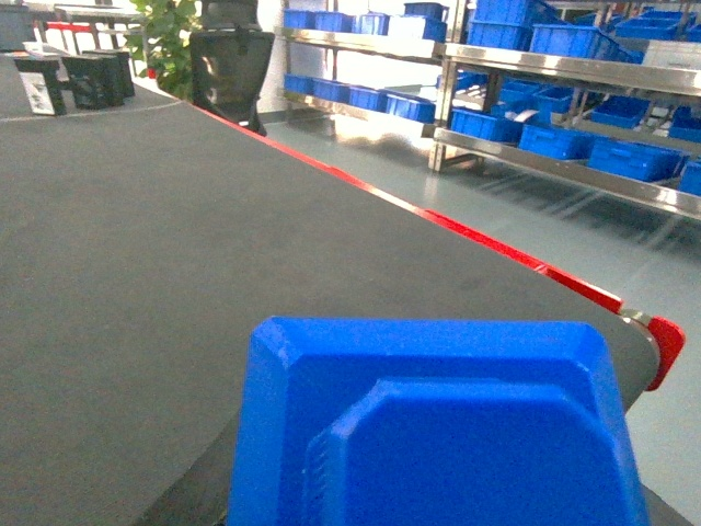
Roughly how far is point (401, 203) from point (31, 71) in the actual scene? (in cm)
=> 102 centimeters
Where along the depth axis is point (187, 178), counting from the camera? (in cm)
=> 82 centimeters
Please tell me whether point (42, 255) or point (401, 203) is farther from the camera.
=> point (401, 203)
What's the depth to point (128, 98)? (in cm)
=> 138 centimeters
Please report the distance between the lens and point (547, 427). (in cm)
=> 6 centimeters
Along the viewing direction, how far away is point (22, 247)? (in cm)
=> 56 centimeters
What distance separates point (31, 71) from the camera? (in cm)
=> 110 centimeters
